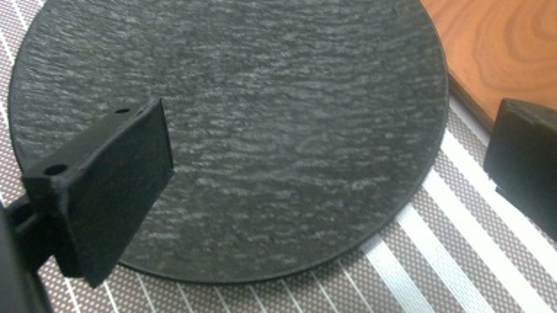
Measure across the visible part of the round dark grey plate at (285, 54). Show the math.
Actual span ≈ 19.3 cm
Edges: (10, 123), (444, 123)
Apparent span = 444 - 10 = 434 px
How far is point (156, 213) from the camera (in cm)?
13.0
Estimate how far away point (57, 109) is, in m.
0.142
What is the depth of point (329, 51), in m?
0.173
